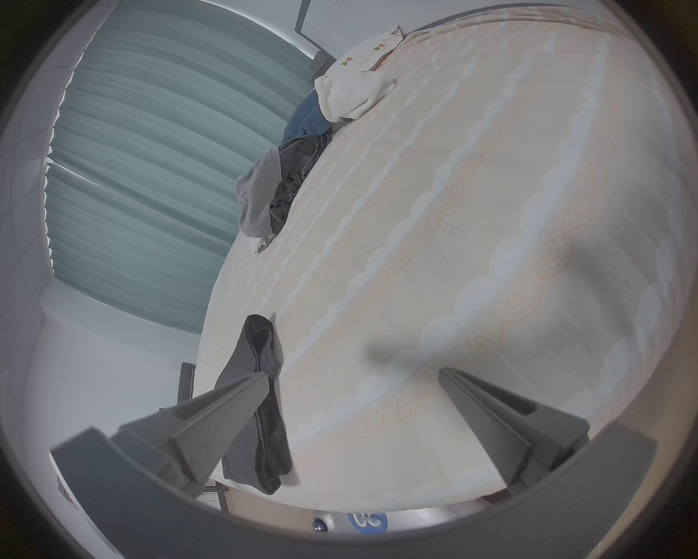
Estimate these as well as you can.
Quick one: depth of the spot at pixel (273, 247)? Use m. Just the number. 0.377
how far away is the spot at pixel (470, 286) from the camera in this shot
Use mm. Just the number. 91
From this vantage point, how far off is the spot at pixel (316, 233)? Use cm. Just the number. 24.8
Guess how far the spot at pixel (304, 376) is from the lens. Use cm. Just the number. 16.8
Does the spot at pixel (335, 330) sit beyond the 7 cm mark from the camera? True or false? True
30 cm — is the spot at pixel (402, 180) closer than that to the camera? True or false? True
